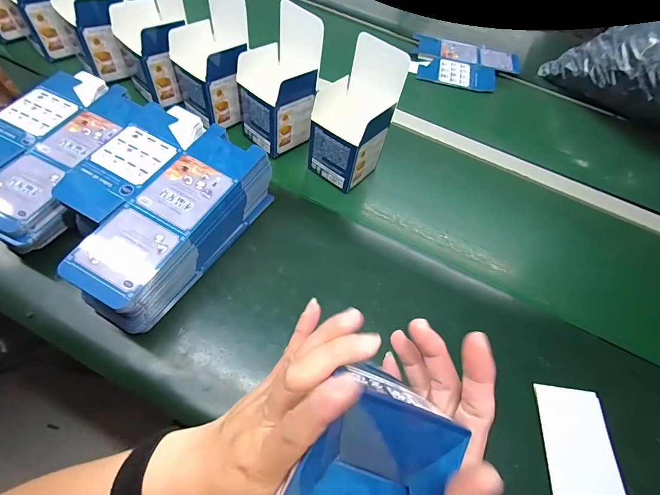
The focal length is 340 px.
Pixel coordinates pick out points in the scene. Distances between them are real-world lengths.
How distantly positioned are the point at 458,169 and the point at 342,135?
0.27 metres

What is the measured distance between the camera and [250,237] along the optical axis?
1.521ft

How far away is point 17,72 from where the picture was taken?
0.67 meters

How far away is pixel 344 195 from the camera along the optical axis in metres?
0.52

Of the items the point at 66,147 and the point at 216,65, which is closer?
the point at 66,147

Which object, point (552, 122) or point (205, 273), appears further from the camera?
point (552, 122)

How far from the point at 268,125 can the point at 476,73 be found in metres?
0.48

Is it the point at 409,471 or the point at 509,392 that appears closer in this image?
the point at 409,471

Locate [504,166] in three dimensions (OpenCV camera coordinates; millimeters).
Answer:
(303, -141, 587)

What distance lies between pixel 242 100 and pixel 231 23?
0.410 ft

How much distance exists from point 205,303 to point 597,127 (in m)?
0.86

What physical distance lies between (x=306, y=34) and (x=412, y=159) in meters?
0.27

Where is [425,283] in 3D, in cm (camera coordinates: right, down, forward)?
(12.7, 4.8, 44.7)

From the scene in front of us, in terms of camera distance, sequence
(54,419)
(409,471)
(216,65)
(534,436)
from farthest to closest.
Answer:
1. (54,419)
2. (216,65)
3. (534,436)
4. (409,471)

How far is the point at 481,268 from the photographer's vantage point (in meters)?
0.48

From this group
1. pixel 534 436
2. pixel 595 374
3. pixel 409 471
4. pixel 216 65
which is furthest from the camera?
pixel 216 65

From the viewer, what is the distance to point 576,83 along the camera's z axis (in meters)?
0.69

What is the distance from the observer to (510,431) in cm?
36.8

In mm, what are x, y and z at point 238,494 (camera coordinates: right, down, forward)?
(-48, 129, 177)

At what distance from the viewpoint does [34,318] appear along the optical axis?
0.37m

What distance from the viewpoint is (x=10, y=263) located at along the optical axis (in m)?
0.41

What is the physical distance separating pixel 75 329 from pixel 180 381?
13.4cm

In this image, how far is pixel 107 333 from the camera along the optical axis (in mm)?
377
